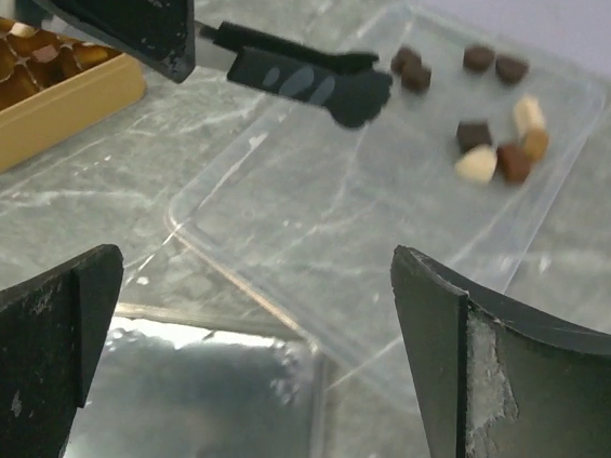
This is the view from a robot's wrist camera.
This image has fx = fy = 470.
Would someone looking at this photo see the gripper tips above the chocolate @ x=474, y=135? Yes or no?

No.

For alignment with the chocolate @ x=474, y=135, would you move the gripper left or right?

The answer is right.

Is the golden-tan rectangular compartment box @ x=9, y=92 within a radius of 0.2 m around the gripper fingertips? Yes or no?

no

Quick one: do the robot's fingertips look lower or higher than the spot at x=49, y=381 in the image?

The robot's fingertips are higher in the image.

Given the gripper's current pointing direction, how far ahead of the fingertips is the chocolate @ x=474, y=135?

23.3 cm along the approach axis.

